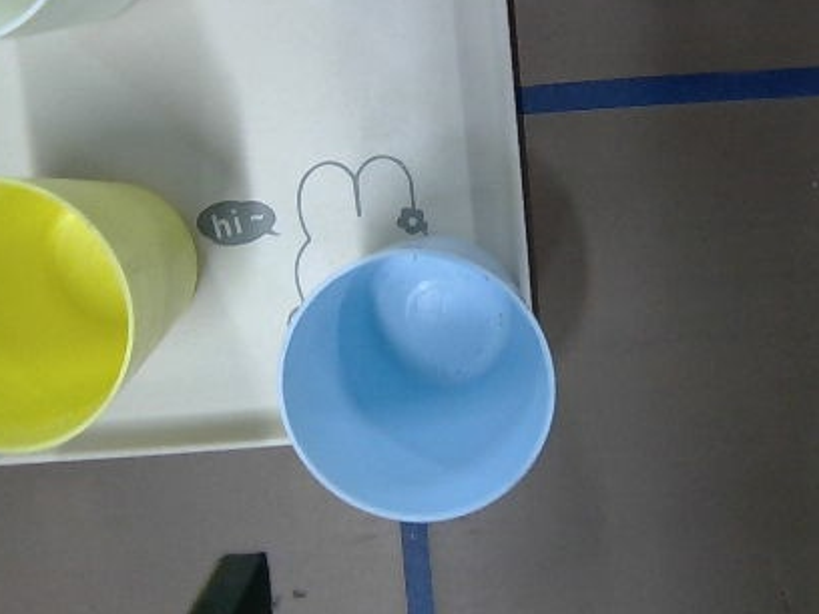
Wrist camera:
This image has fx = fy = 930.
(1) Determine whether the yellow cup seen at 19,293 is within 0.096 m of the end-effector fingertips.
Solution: No
